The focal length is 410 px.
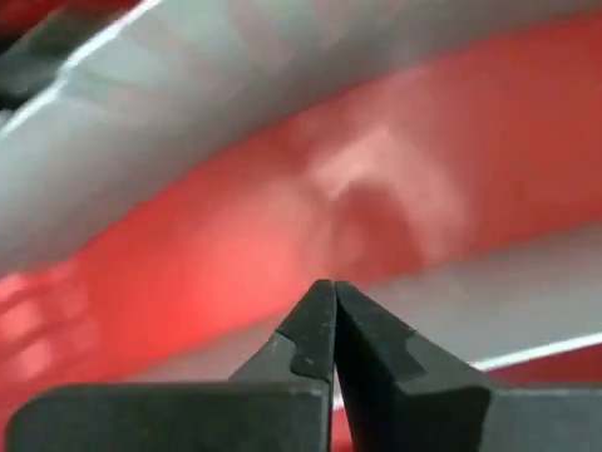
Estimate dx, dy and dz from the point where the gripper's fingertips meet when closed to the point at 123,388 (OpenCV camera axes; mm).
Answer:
(-24, -5, -74)

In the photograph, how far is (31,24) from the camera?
16.1cm

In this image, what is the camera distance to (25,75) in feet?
0.526

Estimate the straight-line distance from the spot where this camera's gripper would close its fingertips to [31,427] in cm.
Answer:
8.1

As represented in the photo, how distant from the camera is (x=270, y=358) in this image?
0.065 metres

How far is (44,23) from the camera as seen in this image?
159mm

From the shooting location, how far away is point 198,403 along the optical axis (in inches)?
1.37

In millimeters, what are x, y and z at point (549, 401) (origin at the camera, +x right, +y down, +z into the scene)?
(22, 15, 35)

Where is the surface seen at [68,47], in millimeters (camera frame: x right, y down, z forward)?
(-93, -71, 159)

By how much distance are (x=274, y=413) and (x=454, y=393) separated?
0.77 inches

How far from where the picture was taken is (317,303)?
0.292ft

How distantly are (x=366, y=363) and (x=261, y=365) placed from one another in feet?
0.066

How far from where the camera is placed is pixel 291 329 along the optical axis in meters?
0.076

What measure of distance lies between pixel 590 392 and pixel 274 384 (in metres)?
0.028

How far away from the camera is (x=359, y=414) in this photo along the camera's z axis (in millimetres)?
78

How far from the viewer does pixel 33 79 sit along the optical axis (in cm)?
16.0

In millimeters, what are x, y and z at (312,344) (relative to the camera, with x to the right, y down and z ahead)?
(2, 20, 70)

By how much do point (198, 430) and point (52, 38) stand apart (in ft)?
0.585

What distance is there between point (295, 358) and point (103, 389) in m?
0.035
